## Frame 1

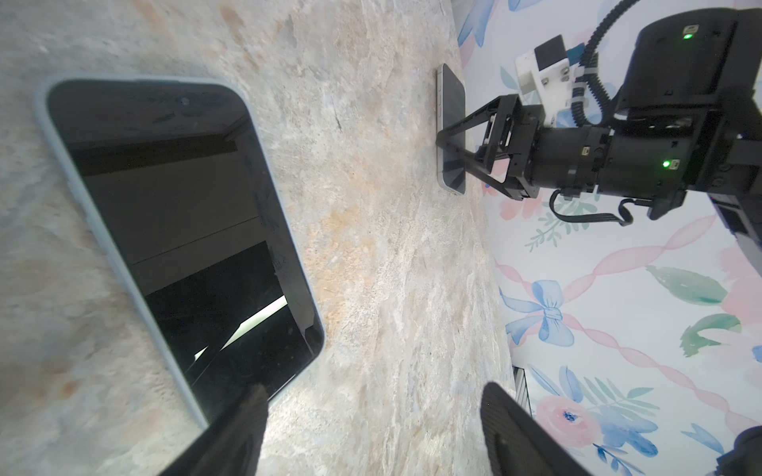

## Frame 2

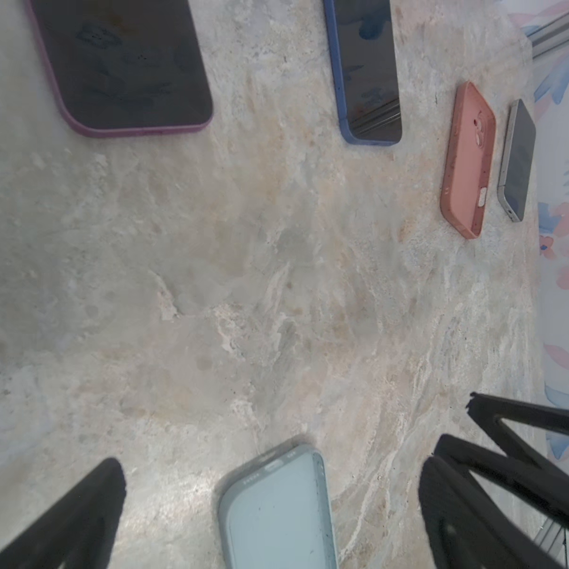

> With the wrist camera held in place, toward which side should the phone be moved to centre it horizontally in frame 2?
Right.
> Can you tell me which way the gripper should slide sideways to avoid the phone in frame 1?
Right.
